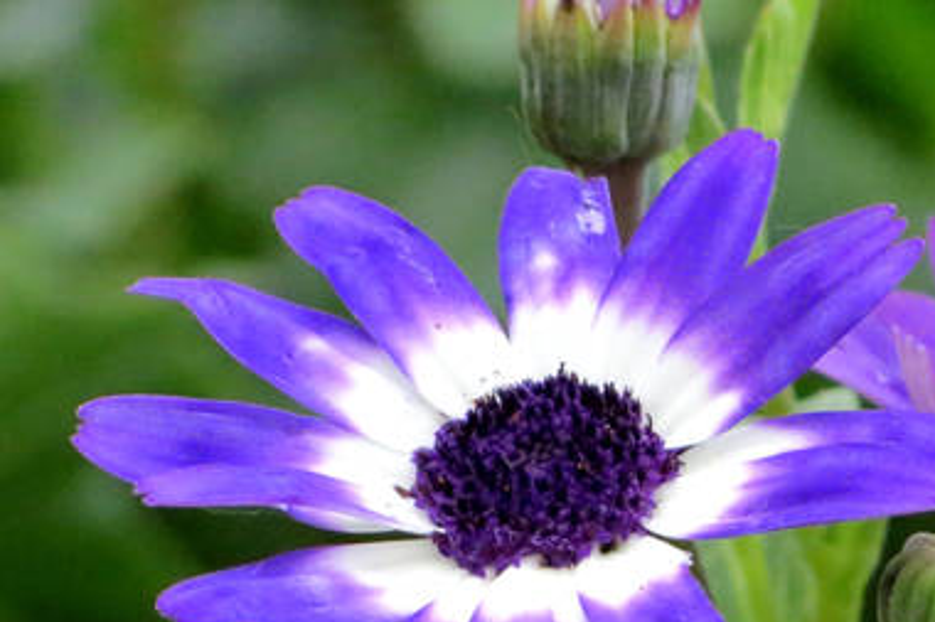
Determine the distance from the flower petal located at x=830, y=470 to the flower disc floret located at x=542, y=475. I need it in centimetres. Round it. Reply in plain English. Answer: The flower petal located at x=830, y=470 and the flower disc floret located at x=542, y=475 are 2 cm apart.
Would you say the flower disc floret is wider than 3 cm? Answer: No.
